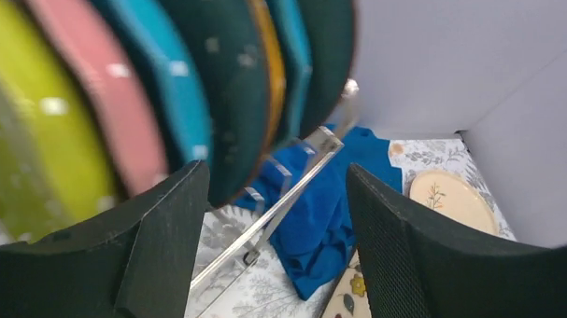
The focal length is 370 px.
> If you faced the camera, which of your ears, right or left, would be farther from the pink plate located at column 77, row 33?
left
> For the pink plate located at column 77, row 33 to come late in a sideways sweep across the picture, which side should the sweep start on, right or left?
right
